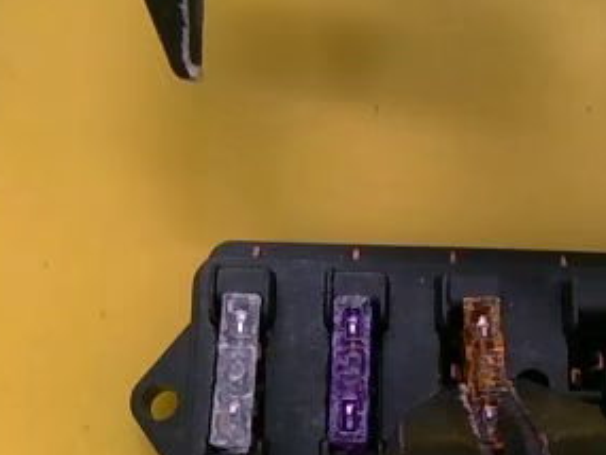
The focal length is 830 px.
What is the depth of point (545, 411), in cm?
9.1
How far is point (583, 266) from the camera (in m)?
0.119
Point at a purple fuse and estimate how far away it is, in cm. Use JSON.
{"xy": [354, 313], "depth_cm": 10.7}
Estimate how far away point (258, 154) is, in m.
0.139
